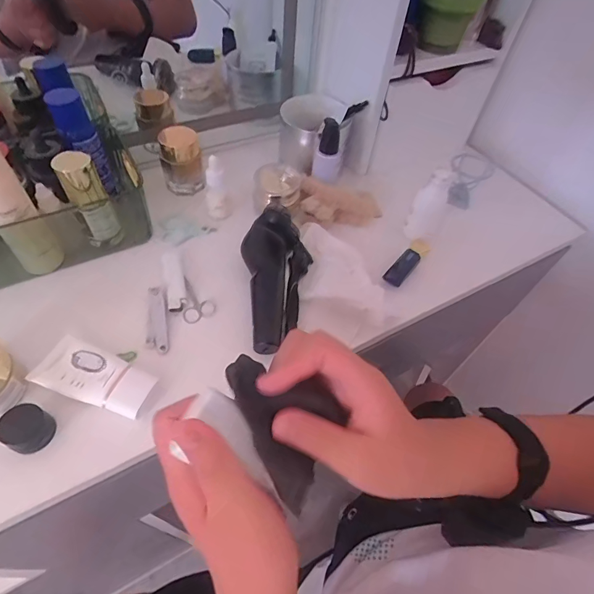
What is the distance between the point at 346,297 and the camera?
393 millimetres

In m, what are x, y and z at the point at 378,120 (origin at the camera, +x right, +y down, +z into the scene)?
(0.109, -0.236, 0.504)

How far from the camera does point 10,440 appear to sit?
29.4cm

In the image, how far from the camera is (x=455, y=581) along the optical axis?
0.785ft

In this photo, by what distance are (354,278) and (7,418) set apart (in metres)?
0.341

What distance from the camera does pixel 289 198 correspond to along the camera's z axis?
485 millimetres

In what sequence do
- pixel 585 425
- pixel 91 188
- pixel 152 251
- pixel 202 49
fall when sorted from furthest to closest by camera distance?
pixel 202 49 → pixel 152 251 → pixel 91 188 → pixel 585 425

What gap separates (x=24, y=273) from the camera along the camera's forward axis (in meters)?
0.413

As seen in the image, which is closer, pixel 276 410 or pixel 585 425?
pixel 276 410

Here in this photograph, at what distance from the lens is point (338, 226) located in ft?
1.607

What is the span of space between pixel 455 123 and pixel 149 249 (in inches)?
18.28

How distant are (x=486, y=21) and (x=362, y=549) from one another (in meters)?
0.645

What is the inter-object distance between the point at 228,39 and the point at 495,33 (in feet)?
1.322

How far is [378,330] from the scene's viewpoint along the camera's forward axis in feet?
1.270

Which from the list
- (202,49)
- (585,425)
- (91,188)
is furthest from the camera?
(202,49)

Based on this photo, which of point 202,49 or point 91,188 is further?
point 202,49

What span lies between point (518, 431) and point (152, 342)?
0.338 m

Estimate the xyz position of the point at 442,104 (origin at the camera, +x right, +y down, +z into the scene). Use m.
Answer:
(0.202, -0.267, 0.523)

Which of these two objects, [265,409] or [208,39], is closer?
[265,409]

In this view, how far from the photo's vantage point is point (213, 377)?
35.5cm

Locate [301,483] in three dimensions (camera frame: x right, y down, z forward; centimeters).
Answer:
(0.3, 10.9, 21.9)

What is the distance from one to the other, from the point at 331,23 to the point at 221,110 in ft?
0.743

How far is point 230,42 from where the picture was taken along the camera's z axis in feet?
2.053
